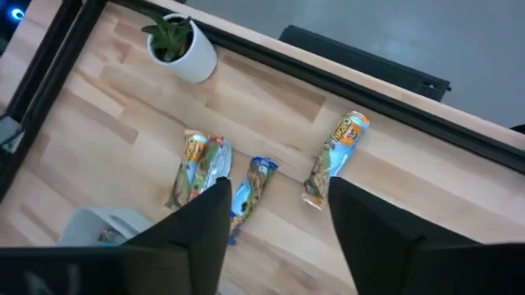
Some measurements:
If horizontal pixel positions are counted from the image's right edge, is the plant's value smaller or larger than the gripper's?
larger
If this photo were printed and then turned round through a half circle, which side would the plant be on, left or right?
right
